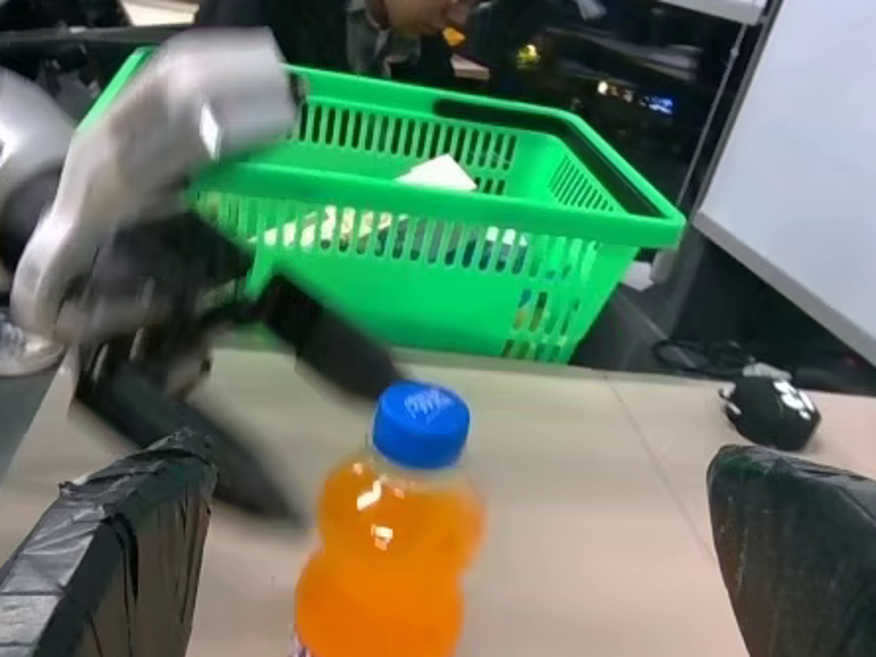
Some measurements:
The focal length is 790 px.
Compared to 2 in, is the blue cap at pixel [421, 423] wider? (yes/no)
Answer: No.
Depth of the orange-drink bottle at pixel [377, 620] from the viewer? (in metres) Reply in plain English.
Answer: Measured from the camera, the orange-drink bottle at pixel [377, 620] is 0.252 m away.
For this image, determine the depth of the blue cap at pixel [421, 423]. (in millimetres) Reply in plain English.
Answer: The blue cap at pixel [421, 423] lies at roughly 235 mm from the camera.
